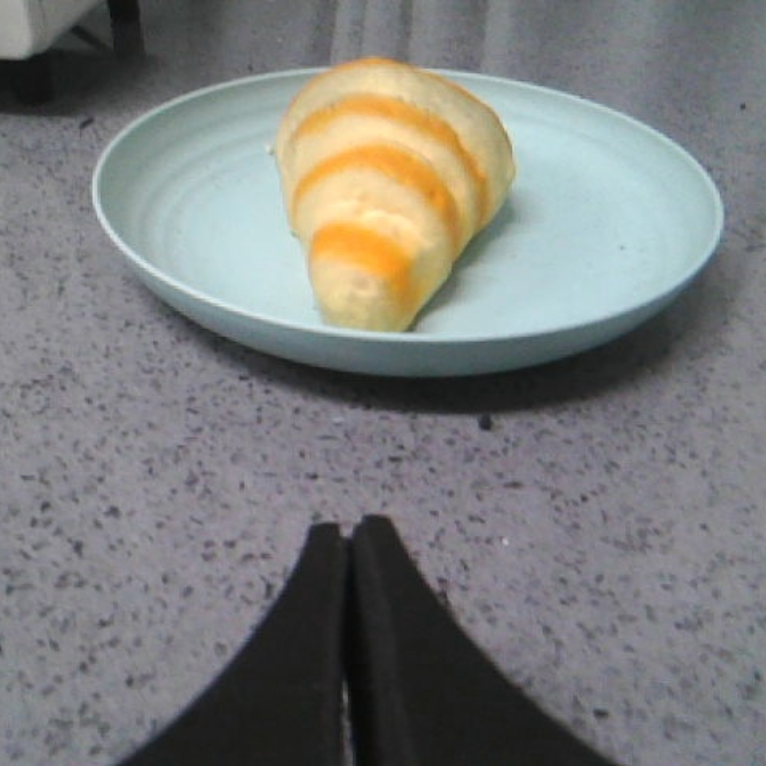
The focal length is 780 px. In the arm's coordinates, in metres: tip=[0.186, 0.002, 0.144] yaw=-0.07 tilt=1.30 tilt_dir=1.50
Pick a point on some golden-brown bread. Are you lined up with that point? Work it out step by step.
Golden-brown bread: pixel (396, 168)
Going straight down, the gripper lands at: (370, 719)
Offset right in the image ≈ 0.015 m
Offset up in the image ≈ 0.147 m
Image right, in the arm's axes = (cos(yaw), sin(yaw)) = (cos(-0.07), sin(-0.07)) = (0.998, -0.070)
Image up, in the arm's axes = (-sin(yaw), cos(yaw)) = (0.070, 0.998)
Move = offset right × image right + offset up × image up = 0.015 × (0.998, -0.070) + 0.147 × (0.070, 0.998) = (0.025, 0.146) m
Goal = tip + move = (0.186, 0.002) + (0.025, 0.146) = (0.211, 0.148) m
Length of the move = √(0.025² + 0.146²) = 0.148 m
Lined up (within 0.02 m)? 0.148 ≥ 0.02, so no
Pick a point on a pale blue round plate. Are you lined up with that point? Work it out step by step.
Pale blue round plate: pixel (605, 227)
Going straight down, the gripper lands at: (370, 719)
Offset right in the image ≈ 0.092 m
Offset up in the image ≈ 0.179 m
Image right, in the arm's axes = (cos(yaw), sin(yaw)) = (cos(-0.07), sin(-0.07)) = (0.998, -0.070)
Image up, in the arm's axes = (-sin(yaw), cos(yaw)) = (0.070, 0.998)
Move = offset right × image right + offset up × image up = 0.092 × (0.998, -0.070) + 0.179 × (0.070, 0.998) = (0.104, 0.172) m
Goal = tip + move = (0.186, 0.002) + (0.104, 0.172) = (0.290, 0.174) m
Length of the move = √(0.104² + 0.172²) = 0.201 m
Lined up (within 0.02 m)? 0.201 ≥ 0.02, so no
